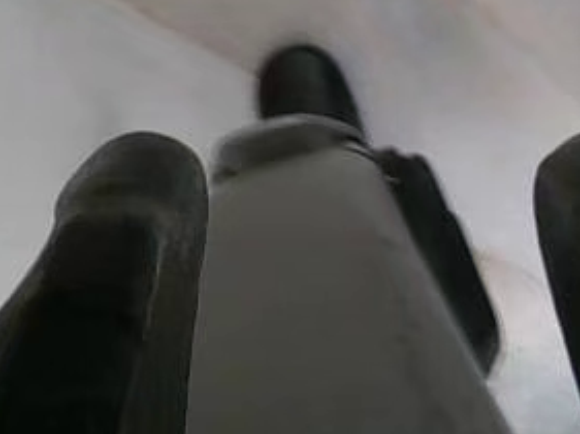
**For this image, determine the depth of pixel 213,81. Measure in centimeters. Reply in plain English.**
Depth: 59.7 cm.

**Pixel 1,344 nearer to the lens than pixel 438,96?**
Yes

**How far does the camera sit from pixel 162,5? Measure in centimeters. Reply in plain English.**
Pixel 162,5 sits about 58.2 cm away.

**Does pixel 67,32 sit beyond the 100 cm mark from the camera?**
No

**Find the distance between pixel 525,143 and the camera. Measure in centimeters. Reply in plain English.**
It's roughly 59.8 cm from the lens.

**Pixel 246,108 — depth? Measure in centimeters. Reply in plain English.**
The depth is 60.1 cm.

